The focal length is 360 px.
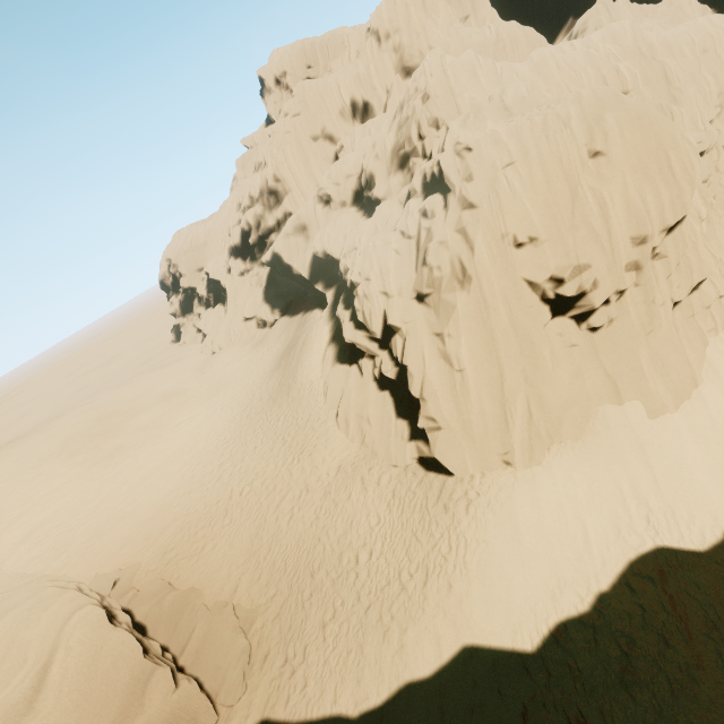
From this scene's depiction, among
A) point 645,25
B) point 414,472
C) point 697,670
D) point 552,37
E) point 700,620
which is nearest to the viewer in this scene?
point 697,670

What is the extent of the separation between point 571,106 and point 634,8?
40093 millimetres

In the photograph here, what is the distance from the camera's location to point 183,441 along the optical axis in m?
23.6

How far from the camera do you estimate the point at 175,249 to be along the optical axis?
58062 millimetres

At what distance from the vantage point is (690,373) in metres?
12.4

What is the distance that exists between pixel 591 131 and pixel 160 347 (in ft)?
265

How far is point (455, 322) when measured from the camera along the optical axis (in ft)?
44.2

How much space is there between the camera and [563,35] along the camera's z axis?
145ft

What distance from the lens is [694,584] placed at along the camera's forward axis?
28.2ft

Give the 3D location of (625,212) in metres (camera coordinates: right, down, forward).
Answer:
(8.92, -5.09, 12.28)

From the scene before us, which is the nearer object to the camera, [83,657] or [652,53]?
[83,657]

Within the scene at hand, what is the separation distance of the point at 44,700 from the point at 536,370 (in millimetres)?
16402

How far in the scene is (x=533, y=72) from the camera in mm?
22547

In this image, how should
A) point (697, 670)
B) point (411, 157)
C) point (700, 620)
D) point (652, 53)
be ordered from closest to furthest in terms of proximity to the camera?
point (697, 670), point (700, 620), point (411, 157), point (652, 53)

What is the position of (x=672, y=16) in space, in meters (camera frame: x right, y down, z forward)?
(29.62, -32.97, 34.53)

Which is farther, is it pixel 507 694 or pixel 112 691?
pixel 112 691

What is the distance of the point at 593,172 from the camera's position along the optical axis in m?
13.1

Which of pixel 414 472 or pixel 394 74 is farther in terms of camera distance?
pixel 394 74

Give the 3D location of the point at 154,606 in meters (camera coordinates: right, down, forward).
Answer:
(-7.54, 8.89, 13.14)

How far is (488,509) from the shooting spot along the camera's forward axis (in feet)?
35.7

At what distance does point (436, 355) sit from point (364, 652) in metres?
9.47

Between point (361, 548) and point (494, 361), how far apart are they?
315 inches

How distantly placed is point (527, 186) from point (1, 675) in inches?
831
